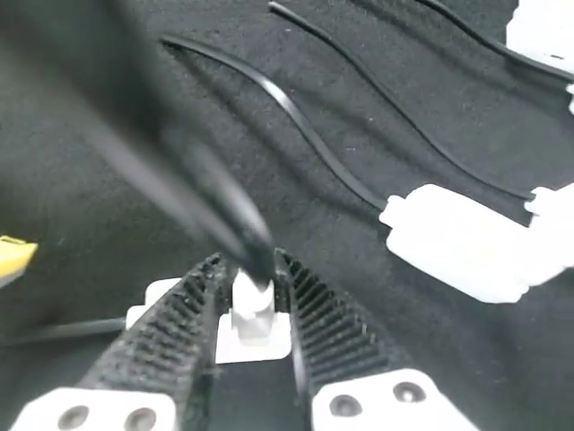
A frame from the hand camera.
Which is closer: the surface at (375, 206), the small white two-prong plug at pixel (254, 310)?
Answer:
Closer: the small white two-prong plug at pixel (254, 310)
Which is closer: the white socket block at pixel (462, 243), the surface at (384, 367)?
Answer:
Closer: the surface at (384, 367)
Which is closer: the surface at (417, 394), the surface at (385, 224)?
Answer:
Closer: the surface at (417, 394)
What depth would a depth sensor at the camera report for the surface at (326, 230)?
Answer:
The depth is 16.6 cm.
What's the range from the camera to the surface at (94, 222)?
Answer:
Its depth is about 16.0 cm.
